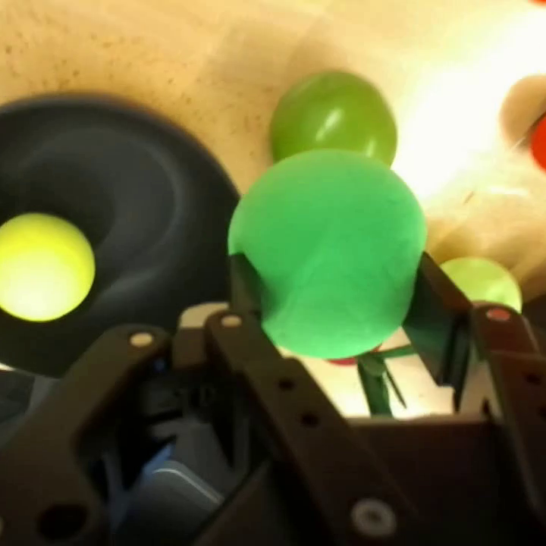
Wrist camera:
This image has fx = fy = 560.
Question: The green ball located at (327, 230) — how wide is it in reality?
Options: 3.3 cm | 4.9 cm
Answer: 4.9 cm

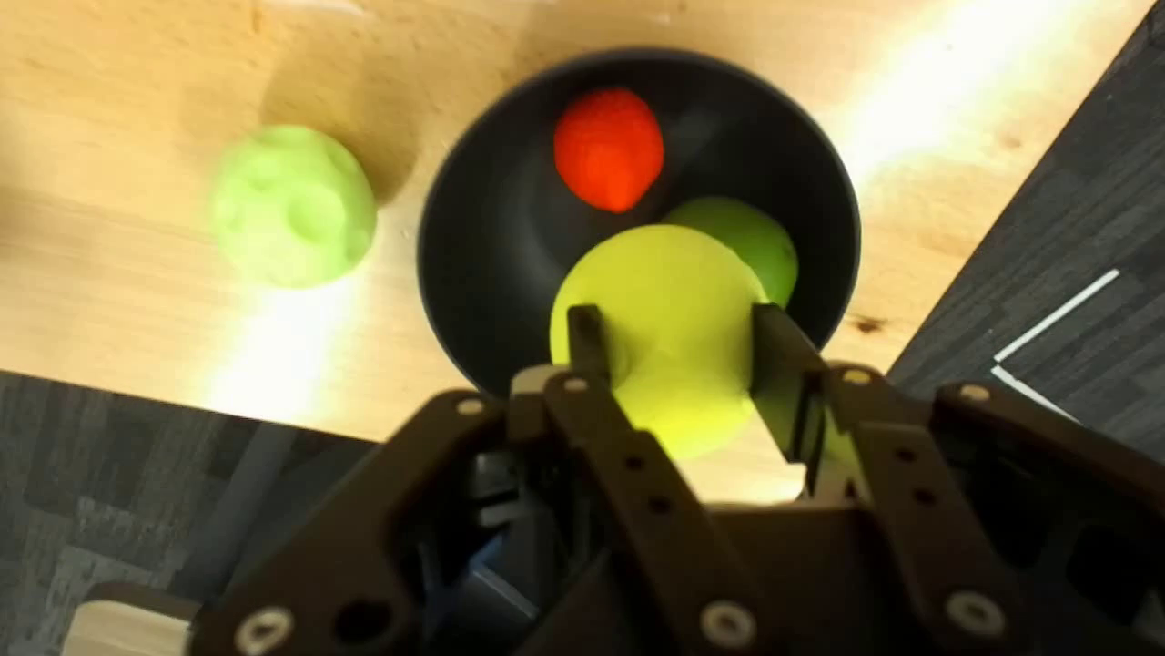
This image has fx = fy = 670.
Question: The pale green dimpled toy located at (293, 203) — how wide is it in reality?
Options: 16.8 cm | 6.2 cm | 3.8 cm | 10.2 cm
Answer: 6.2 cm

